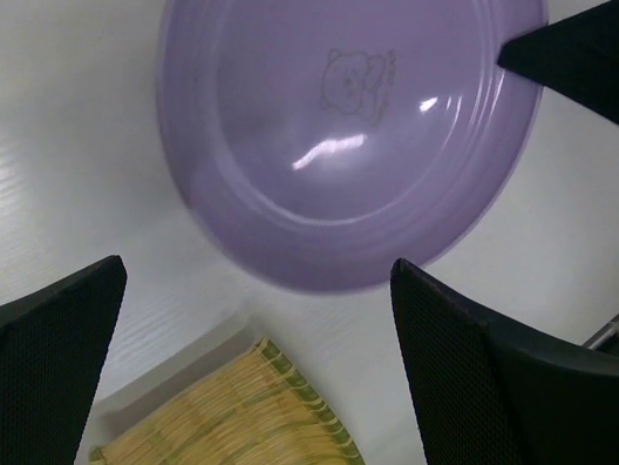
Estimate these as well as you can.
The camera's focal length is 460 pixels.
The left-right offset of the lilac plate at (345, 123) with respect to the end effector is 4 centimeters to the right.
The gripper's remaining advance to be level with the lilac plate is 10 centimeters.
